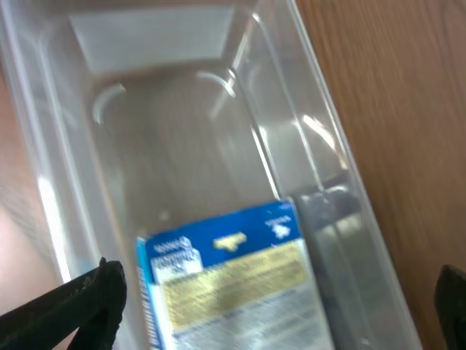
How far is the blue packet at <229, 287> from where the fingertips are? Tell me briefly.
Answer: The Euclidean distance from the gripper fingertips to the blue packet at <229, 287> is 0.107 m.
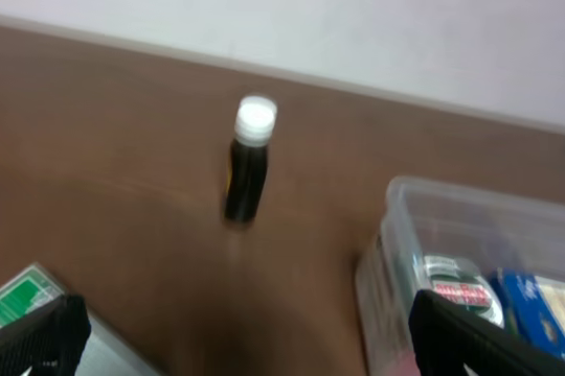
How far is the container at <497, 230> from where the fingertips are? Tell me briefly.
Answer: The Euclidean distance from the gripper fingertips to the container at <497, 230> is 0.256 m.
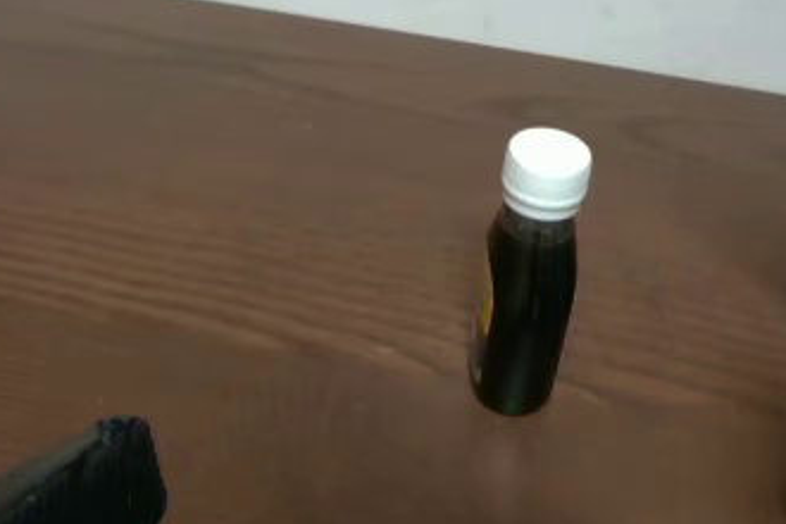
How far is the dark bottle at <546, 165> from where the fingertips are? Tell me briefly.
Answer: The Euclidean distance from the gripper fingertips to the dark bottle at <546, 165> is 0.169 m.
